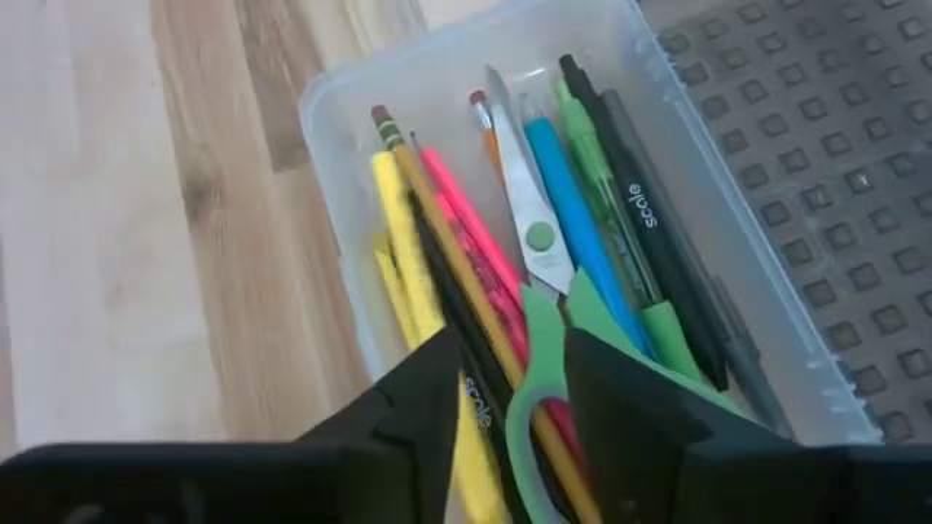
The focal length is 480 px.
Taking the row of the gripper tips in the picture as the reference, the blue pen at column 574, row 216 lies above it.
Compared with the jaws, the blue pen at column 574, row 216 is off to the right.
